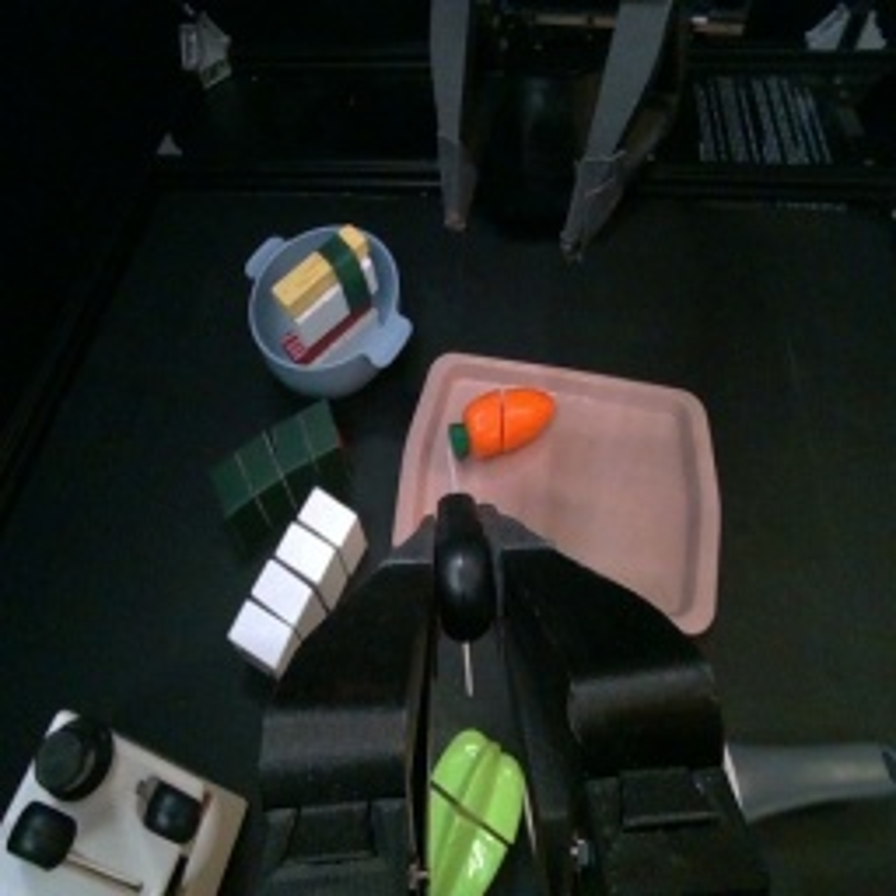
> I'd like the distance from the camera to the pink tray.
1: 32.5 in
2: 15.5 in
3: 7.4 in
2
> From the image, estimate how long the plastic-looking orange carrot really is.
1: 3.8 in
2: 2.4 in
2
